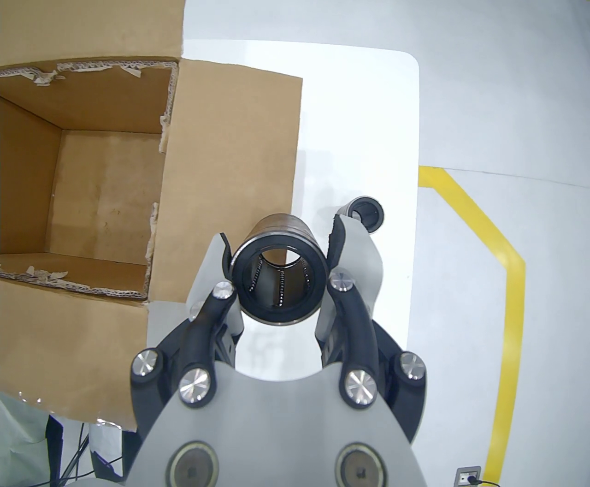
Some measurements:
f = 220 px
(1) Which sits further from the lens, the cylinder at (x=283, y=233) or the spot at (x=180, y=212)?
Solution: spot at (x=180, y=212)
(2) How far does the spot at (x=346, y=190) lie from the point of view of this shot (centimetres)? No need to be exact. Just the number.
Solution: 36
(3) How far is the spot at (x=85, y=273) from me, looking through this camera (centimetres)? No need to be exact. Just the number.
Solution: 25
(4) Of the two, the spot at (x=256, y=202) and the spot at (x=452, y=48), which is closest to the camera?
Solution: spot at (x=256, y=202)
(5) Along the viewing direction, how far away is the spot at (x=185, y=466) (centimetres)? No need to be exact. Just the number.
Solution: 4
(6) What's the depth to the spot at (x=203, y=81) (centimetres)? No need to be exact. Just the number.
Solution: 20
